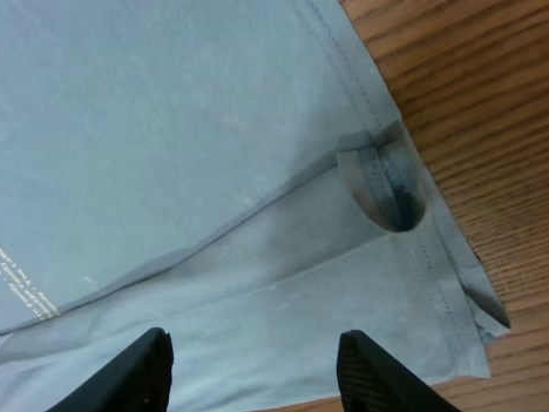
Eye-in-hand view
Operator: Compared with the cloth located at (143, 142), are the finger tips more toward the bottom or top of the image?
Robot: bottom
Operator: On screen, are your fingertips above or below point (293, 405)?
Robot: above
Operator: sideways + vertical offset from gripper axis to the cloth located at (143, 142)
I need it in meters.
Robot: 0.056 metres to the left; 0.023 metres up
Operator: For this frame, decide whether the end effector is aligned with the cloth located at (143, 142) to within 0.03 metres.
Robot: no
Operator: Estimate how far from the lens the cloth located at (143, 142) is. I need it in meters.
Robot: 0.191 metres
